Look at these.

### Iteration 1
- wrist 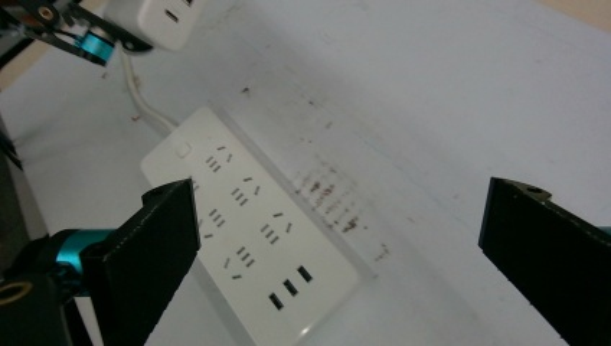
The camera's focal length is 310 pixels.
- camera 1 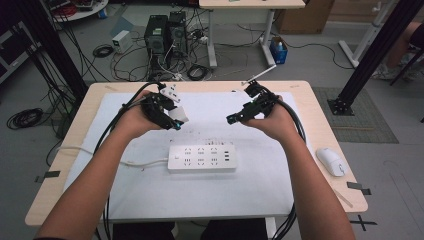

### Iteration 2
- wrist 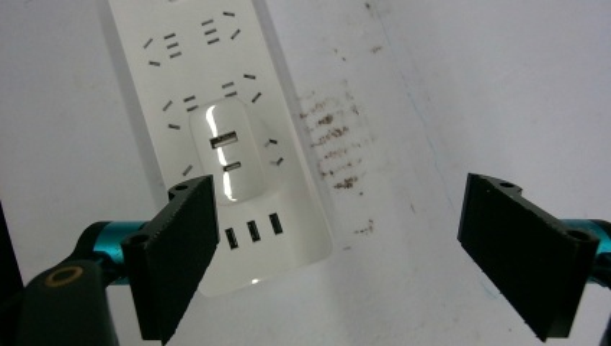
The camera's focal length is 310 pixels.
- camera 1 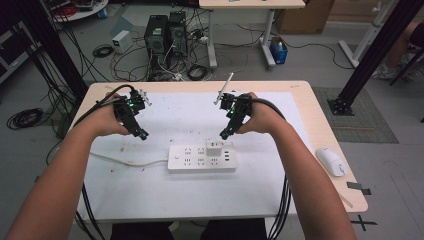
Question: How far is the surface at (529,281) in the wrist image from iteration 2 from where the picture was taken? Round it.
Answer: 7cm

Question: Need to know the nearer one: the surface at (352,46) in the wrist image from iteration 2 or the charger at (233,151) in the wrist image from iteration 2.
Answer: the charger at (233,151) in the wrist image from iteration 2

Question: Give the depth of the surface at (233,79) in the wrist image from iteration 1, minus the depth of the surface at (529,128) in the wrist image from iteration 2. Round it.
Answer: 13cm

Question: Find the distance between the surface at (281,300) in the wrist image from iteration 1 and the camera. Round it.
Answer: 22cm

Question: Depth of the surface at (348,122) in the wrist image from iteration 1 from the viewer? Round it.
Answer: 29cm

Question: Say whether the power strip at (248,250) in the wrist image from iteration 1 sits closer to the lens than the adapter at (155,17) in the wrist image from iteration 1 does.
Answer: no

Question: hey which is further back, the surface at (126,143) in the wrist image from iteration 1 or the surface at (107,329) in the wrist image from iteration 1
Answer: the surface at (126,143) in the wrist image from iteration 1

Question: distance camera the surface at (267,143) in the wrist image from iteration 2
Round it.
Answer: 19cm

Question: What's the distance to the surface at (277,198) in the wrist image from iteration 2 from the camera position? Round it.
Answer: 18cm

